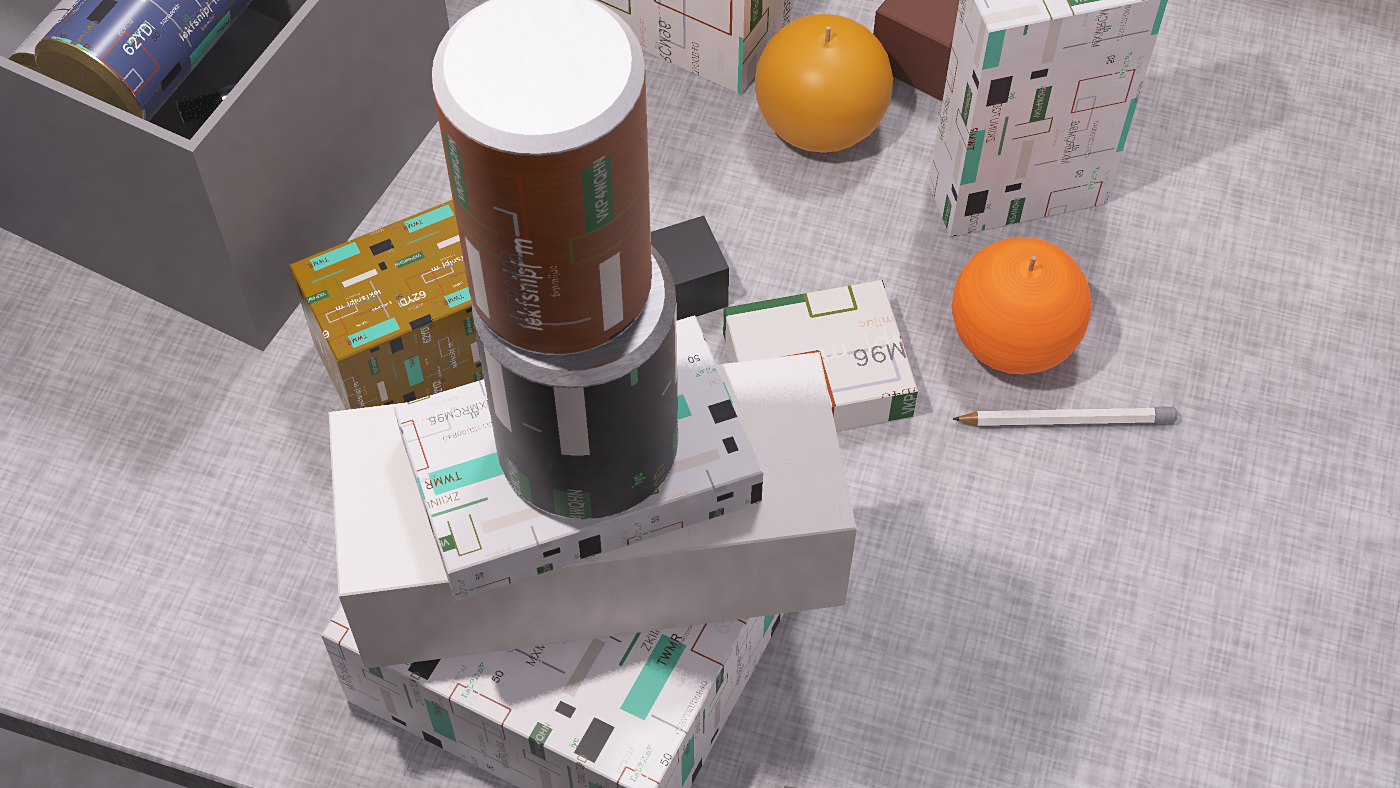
- How far off is the cube near (x=694, y=266) from whoever took this picture?
- It's 102.0 cm away.
- Can you tell how far the pencil near (x=1071, y=416) is from the camera?
- It's about 100.6 cm away.
- How much more remote from the camera is the box near (x=843, y=343) than the can near (x=548, y=169)?
- Just about 41.1 cm.
- Depth reading at the spot at pixel (x=214, y=318)?
- Looks like 103.2 cm.
- Distance of the spot at pixel (x=304, y=191) from the lens?
- The depth is 100.4 cm.
- Under 40 cm from the camera, the spot at pixel (x=1364, y=377)? True or false?
- False
- What is the distance between the camera and the spot at pixel (x=221, y=48)?
- Close to 114.0 cm.
